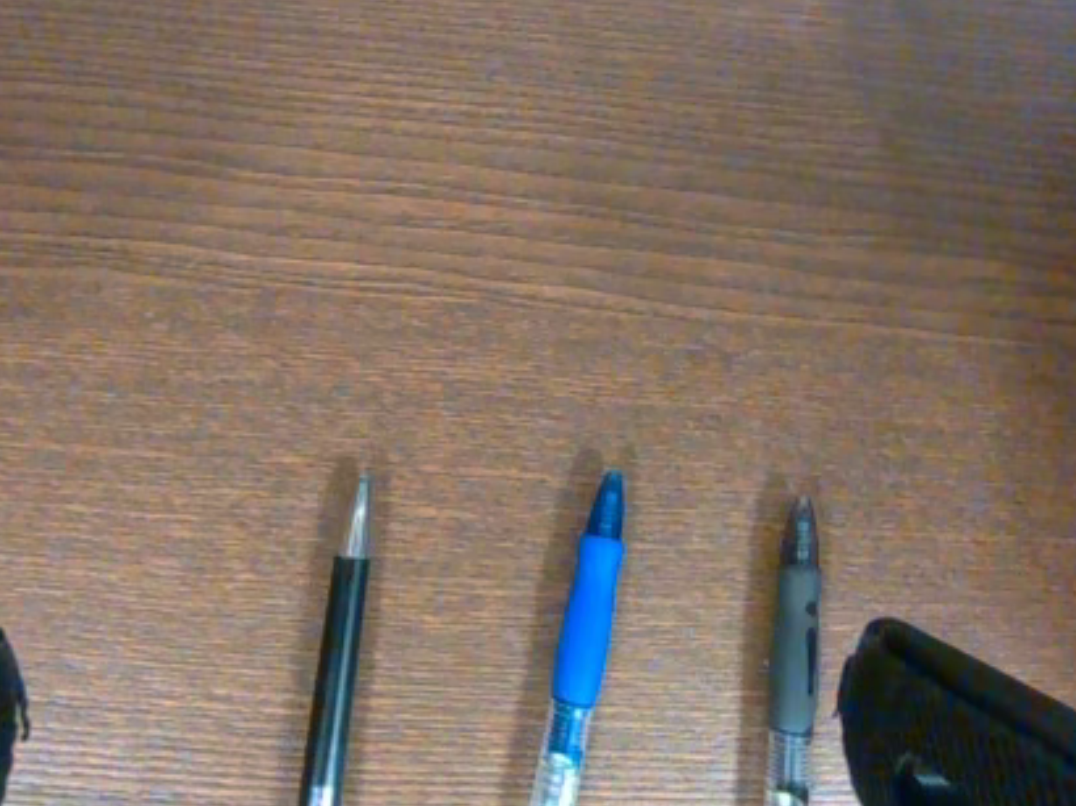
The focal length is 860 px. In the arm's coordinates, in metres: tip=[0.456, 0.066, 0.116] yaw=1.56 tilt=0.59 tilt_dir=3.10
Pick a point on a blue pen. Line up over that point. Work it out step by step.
Blue pen: pixel (586, 631)
Spot straight below the gripper: (429, 564)
Offset right in the picture ≈ 0.038 m
Offset up in the picture ≈ -0.015 m
Picture right, in the arm's axes = (cos(yaw), sin(yaw)) = (cos(1.56), sin(1.56)) = (0.011, 1.000)
Picture up, in the arm's axes = (-sin(yaw), cos(yaw)) = (-1.000, 0.011)
Move = offset right × picture right + offset up × picture up = 0.038 × (0.011, 1.000) + (-0.015) × (-1.000, 0.011) = (0.015, 0.038) m
New position = tip + move = (0.456, 0.066) + (0.015, 0.038) = (0.471, 0.104) m
Distance to move = √(0.015² + 0.038²) = 0.041 m
Lined up to begin with (within 0.02 m)? 0.041 ≥ 0.02, so no
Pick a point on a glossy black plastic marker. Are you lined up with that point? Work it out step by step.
Glossy black plastic marker: pixel (342, 636)
Spot straight below the gripper: (429, 564)
Offset right in the picture ≈ -0.022 m
Offset up in the picture ≈ -0.017 m
Picture right, in the arm's axes = (cos(yaw), sin(yaw)) = (cos(1.56), sin(1.56)) = (0.011, 1.000)
Picture up, in the arm's axes = (-sin(yaw), cos(yaw)) = (-1.000, 0.011)
Move = offset right × picture right + offset up × picture up = -0.022 × (0.011, 1.000) + (-0.017) × (-1.000, 0.011) = (0.017, -0.022) m
New position = tip + move = (0.456, 0.066) + (0.017, -0.022) = (0.473, 0.044) m
Distance to move = √(0.017² + (-0.022)²) = 0.028 m
Lined up (within 0.02 m)? 0.028 ≥ 0.02, so no
